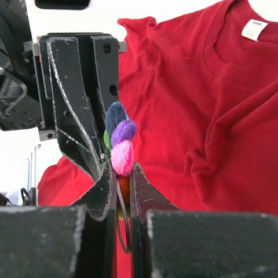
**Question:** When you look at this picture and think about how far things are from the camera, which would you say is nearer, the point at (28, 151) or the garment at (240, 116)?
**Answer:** garment at (240, 116)

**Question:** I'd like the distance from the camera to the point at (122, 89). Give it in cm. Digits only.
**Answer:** 47.1

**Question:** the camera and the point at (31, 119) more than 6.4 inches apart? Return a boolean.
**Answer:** true

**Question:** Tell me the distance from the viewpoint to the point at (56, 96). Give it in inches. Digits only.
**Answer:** 6.9

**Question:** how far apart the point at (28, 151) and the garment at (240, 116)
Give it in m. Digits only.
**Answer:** 0.789

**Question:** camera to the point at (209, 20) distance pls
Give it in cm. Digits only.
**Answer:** 34.3

